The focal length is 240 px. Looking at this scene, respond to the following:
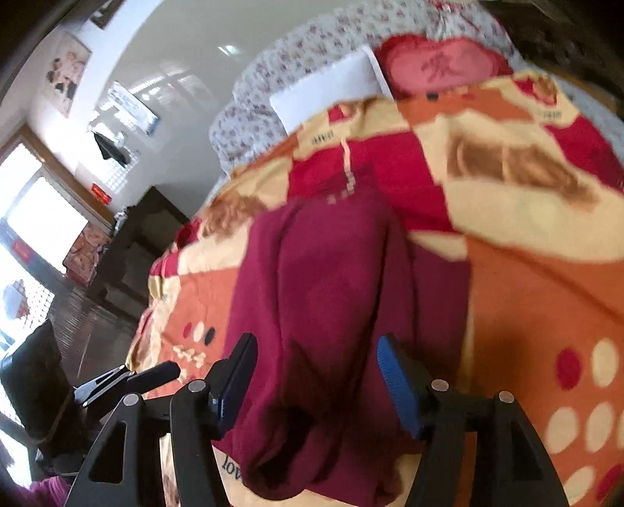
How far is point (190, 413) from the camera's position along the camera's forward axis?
0.198 ft

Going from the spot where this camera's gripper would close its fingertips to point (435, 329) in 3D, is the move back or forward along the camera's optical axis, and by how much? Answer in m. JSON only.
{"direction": "forward", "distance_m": 0.035}

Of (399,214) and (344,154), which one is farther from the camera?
(344,154)

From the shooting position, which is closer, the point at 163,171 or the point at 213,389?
the point at 213,389

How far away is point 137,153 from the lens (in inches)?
49.29

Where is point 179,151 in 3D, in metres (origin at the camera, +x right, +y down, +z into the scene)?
(-0.892, -0.839, 1.270)

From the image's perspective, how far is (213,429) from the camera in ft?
0.203

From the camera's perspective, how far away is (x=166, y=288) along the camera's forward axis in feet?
1.704

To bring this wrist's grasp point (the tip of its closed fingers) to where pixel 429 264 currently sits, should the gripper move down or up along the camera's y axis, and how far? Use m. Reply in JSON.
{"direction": "up", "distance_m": 0.047}

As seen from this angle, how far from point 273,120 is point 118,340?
2.474 metres

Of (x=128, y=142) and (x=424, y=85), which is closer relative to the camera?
(x=424, y=85)

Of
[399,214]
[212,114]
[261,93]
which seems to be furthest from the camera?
[212,114]

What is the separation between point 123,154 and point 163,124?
526 mm

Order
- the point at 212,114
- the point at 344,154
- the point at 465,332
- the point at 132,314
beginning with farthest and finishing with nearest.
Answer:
the point at 132,314
the point at 212,114
the point at 344,154
the point at 465,332

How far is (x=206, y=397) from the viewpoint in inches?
2.79

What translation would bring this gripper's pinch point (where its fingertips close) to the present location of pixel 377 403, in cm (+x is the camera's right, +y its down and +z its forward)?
(4.4, 5.3, 2.1)

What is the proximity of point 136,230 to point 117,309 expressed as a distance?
0.894 meters

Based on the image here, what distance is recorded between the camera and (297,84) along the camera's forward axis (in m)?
0.632

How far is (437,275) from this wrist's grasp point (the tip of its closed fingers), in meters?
0.119

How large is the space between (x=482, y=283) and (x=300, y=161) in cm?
40.7

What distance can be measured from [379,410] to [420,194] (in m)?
0.202

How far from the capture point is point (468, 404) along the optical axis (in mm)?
64

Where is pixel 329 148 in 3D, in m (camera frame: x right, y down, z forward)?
(0.030, -0.244, 0.410)

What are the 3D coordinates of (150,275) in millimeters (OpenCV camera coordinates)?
(-470, -4, 583)

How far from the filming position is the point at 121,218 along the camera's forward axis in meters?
1.476

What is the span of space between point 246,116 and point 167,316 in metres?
0.816

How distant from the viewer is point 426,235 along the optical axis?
0.201 m
